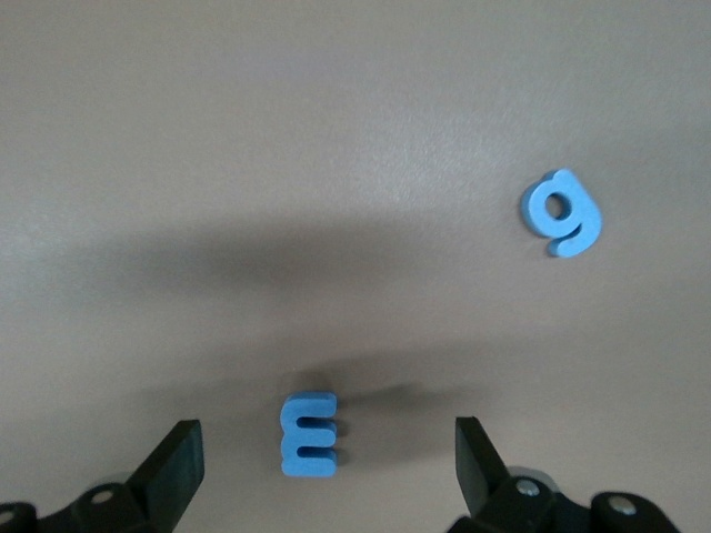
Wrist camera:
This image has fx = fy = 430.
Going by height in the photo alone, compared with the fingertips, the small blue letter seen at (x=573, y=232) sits higher.
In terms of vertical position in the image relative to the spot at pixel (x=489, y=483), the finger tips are further up.
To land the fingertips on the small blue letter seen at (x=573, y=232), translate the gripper 99 mm to the right, 73 mm up and 18 mm forward.
